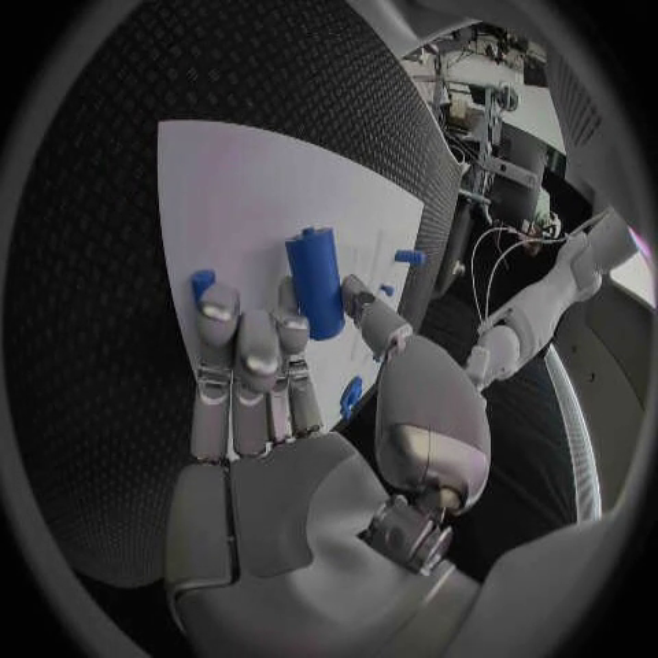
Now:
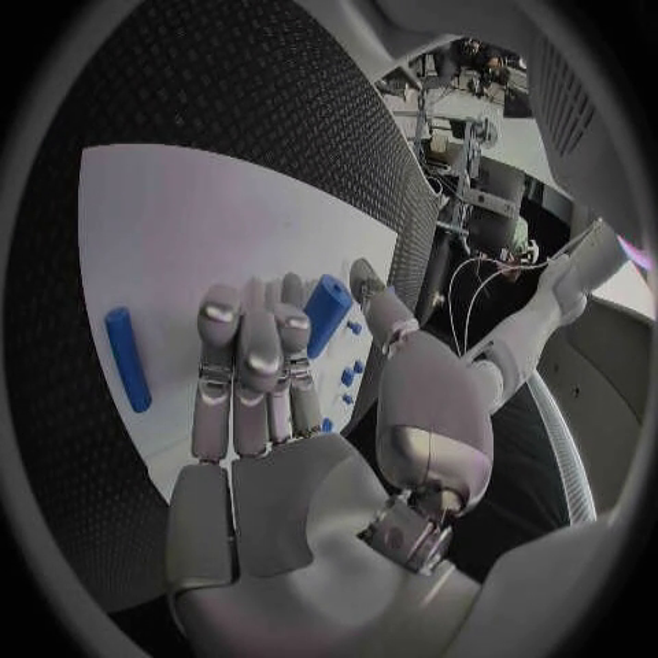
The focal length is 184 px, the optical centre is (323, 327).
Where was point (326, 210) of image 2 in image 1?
[355, 179]
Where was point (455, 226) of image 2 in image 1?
[477, 195]
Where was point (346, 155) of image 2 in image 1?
[372, 125]
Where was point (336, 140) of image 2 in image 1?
[363, 112]
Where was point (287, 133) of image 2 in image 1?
[317, 106]
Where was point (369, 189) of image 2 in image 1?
[394, 158]
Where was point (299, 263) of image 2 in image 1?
[331, 230]
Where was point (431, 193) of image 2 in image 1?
[453, 163]
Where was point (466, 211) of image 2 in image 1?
[488, 179]
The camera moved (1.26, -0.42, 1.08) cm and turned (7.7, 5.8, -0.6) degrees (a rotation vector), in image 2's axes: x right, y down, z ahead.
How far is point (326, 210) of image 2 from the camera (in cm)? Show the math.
Same point in image 1: (355, 179)
Lens distortion: too large to triangulate
Estimated depth ≈ 16.6 cm
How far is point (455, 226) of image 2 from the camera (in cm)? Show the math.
Same point in image 1: (477, 195)
Lens distortion: too large to triangulate
Estimated depth ≈ 95.0 cm
